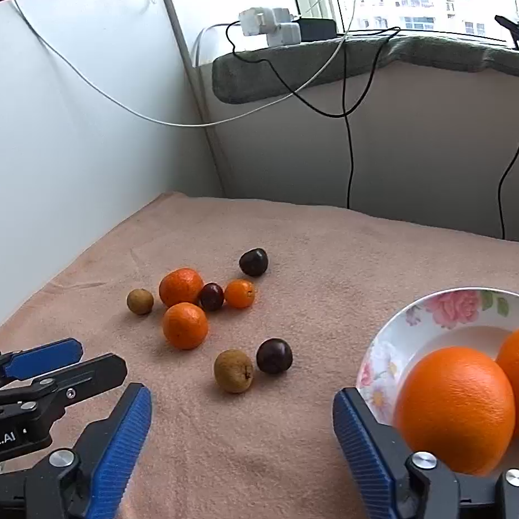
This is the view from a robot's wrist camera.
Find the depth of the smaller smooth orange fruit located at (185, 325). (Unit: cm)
27 centimeters, roughly.
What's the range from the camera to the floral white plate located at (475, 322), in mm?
The depth is 199 millimeters.
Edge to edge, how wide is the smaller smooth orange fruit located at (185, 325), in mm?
37 millimeters
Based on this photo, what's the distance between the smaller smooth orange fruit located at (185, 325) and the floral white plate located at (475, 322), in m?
Around 0.22 meters, point to point.
